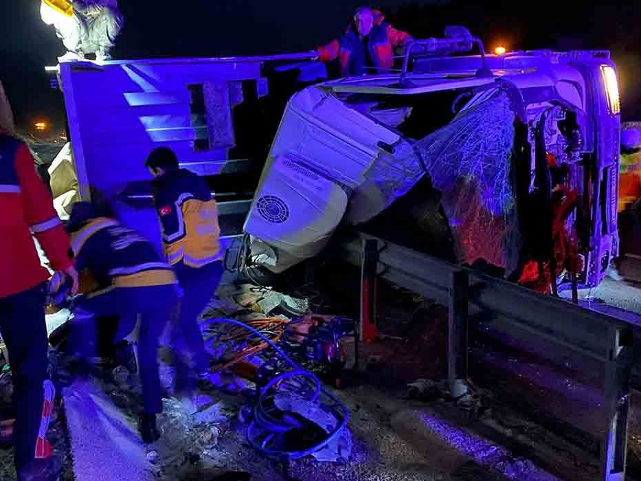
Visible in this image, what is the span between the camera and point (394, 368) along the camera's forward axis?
494cm

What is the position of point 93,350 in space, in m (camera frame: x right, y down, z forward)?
(-1.68, 0.81, 4.49)

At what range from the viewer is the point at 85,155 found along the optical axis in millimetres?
6162

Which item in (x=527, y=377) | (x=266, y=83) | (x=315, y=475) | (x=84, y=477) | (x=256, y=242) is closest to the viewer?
(x=84, y=477)

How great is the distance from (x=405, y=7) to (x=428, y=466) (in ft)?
163

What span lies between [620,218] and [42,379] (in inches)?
309

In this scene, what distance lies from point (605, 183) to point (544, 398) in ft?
9.25

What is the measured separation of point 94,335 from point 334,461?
6.74 ft

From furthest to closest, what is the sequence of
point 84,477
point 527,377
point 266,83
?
point 266,83 > point 527,377 > point 84,477

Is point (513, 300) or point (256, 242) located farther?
point (256, 242)

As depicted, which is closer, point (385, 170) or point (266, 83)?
point (385, 170)

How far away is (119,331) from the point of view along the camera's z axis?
450 cm

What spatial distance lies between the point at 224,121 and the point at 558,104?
11.3 feet

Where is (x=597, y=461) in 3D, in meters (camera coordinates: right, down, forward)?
(1.58, 1.26, 3.46)

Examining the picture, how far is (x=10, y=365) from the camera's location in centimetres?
288

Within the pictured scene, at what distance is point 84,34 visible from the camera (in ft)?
21.5

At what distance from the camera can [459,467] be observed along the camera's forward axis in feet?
11.5

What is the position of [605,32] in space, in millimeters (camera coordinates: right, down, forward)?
(14819, -10809, 31484)

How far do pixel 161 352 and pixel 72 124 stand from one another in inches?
107

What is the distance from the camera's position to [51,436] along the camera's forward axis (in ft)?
10.8

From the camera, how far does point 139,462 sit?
3.35m

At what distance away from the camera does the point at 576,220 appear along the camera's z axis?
19.8 ft

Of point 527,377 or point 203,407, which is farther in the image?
point 527,377
